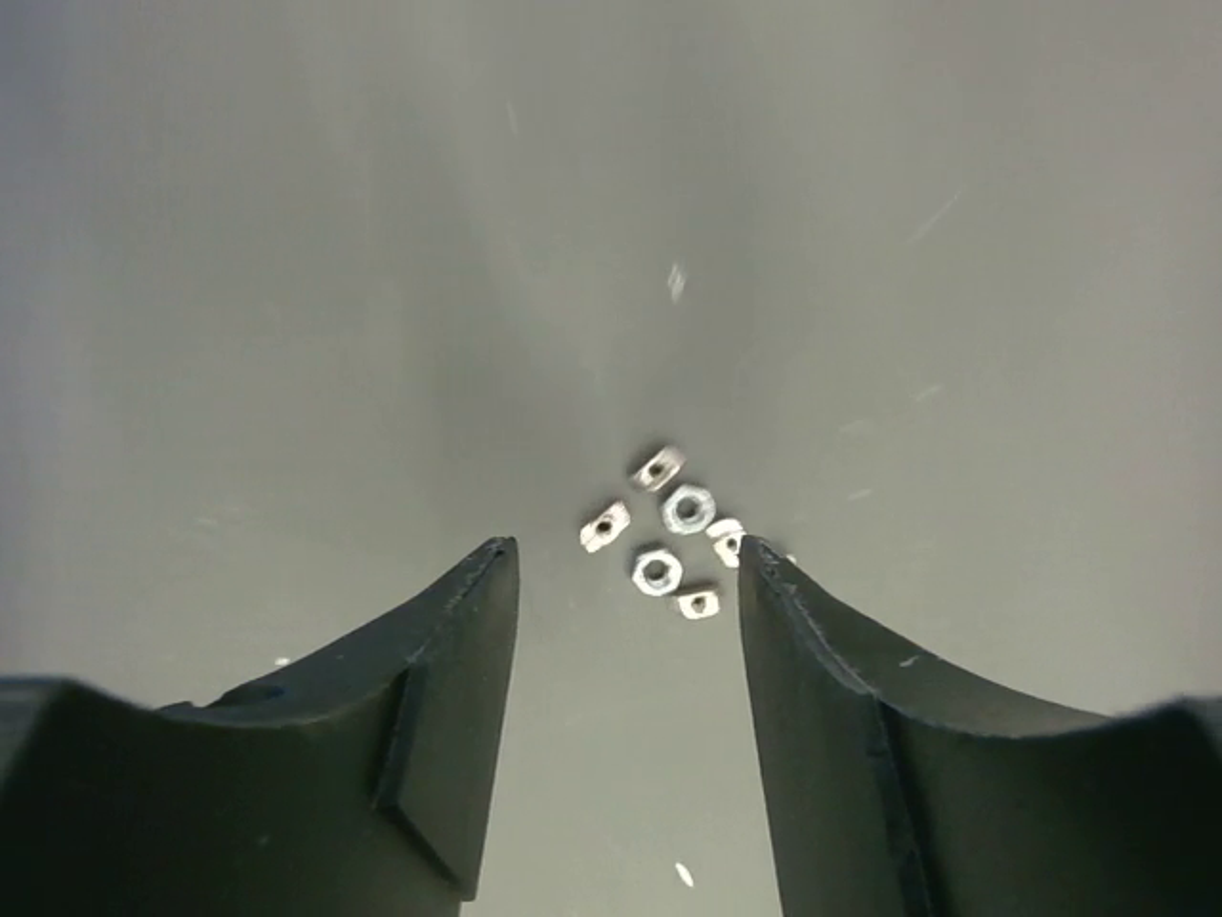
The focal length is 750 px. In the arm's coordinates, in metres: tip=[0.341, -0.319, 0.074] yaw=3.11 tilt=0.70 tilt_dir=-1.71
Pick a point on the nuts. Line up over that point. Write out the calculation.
Nuts: pixel (703, 501)
Where the gripper would land: (609, 491)
Error right in the image ≈ 0.027 m
Error up in the image ≈ -0.003 m
Image right, in the arm's axes = (cos(yaw), sin(yaw)) = (cos(3.11), sin(3.11)) = (-1.000, 0.032)
Image up, in the arm's axes = (-sin(yaw), cos(yaw)) = (-0.032, -1.000)
Move = error right × image right + error up × image up = 0.027 × (-1.000, 0.032) + (-0.003) × (-0.032, -1.000) = (-0.027, 0.004) m
New position = tip + move = (0.341, -0.319) + (-0.027, 0.004) = (0.314, -0.315) m
Length of the move = √((-0.027)² + 0.004²) = 0.027 m
Lined up before the move (within 0.02 m)? 0.027 ≥ 0.02, so no
